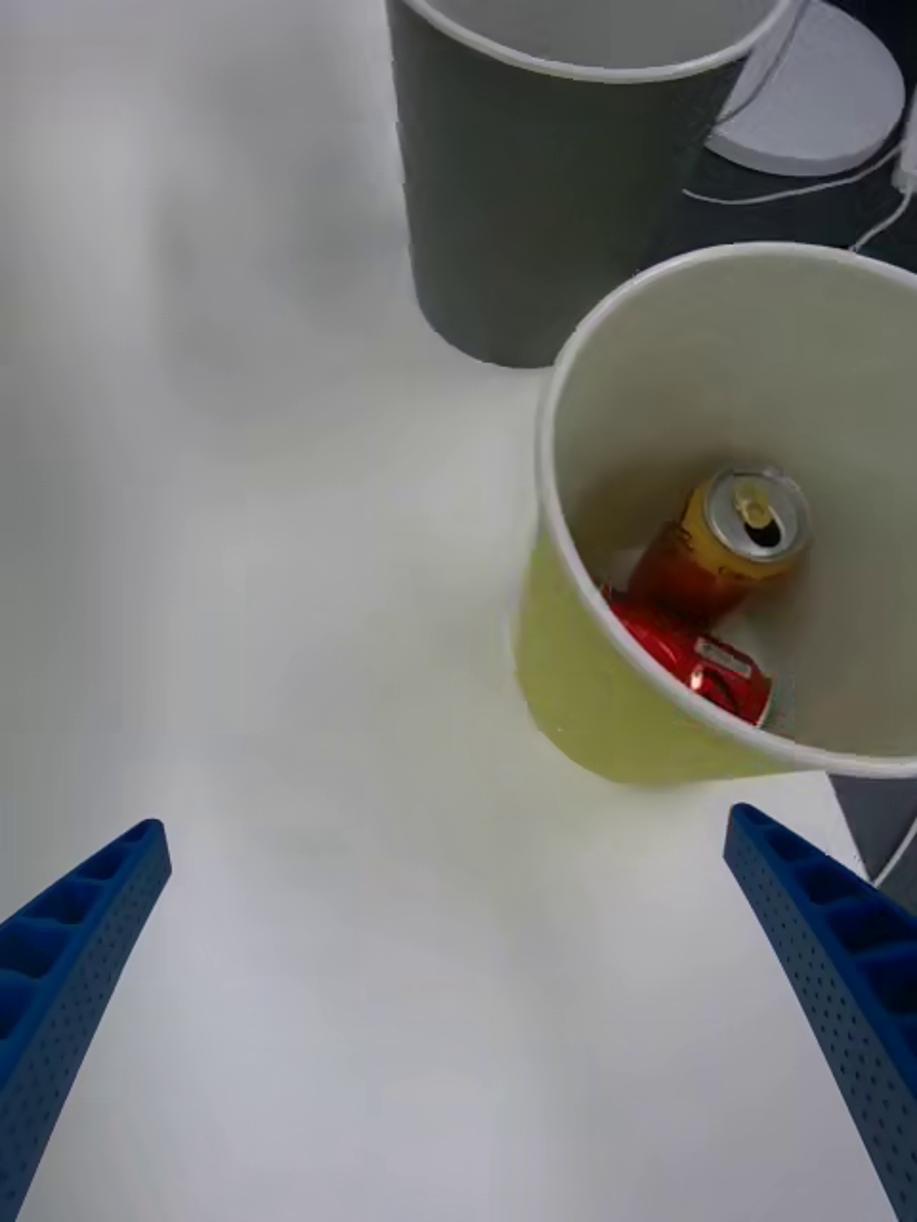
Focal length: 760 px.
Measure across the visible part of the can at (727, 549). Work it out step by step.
Actual size ≈ 9.4 cm
Endpoints: (676, 612), (788, 476)
Size in the image = √((788 - 676)² + (612 - 476)²) = 176 px
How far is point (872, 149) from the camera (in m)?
0.695
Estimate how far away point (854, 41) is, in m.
0.743
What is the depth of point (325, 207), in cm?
61.6
